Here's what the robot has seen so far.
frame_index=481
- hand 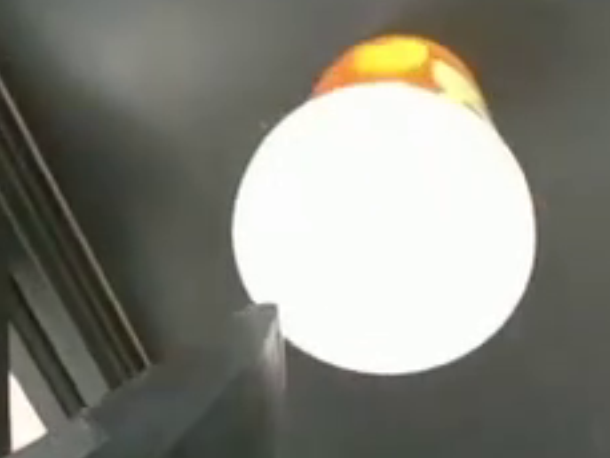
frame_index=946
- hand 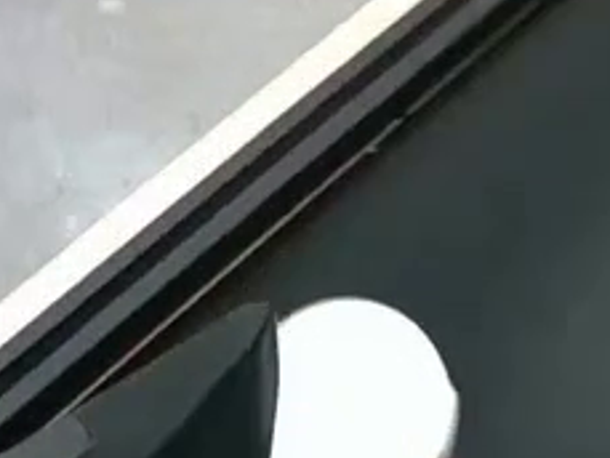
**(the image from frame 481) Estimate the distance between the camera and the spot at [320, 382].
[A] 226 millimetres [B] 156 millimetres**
[A] 226 millimetres

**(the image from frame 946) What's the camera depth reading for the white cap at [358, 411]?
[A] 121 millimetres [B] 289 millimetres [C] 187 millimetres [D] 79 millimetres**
[C] 187 millimetres

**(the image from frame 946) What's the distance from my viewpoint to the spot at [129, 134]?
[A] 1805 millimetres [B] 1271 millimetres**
[B] 1271 millimetres

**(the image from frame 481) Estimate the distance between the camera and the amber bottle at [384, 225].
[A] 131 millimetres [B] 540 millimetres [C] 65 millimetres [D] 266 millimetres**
[A] 131 millimetres

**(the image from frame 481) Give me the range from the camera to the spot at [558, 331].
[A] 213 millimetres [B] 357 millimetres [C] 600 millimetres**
[A] 213 millimetres

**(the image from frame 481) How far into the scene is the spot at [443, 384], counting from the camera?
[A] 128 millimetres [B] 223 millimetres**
[B] 223 millimetres

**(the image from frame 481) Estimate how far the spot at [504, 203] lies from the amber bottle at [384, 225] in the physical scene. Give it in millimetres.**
18 millimetres

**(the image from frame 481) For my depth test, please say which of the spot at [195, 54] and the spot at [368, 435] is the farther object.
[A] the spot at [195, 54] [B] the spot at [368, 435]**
[B] the spot at [368, 435]

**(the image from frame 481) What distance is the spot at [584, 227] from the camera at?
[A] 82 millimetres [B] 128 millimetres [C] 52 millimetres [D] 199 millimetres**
[D] 199 millimetres

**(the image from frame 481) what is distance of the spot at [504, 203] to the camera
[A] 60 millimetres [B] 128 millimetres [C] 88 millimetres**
[B] 128 millimetres

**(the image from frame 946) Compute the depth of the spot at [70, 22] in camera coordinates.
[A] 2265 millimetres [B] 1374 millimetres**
[B] 1374 millimetres

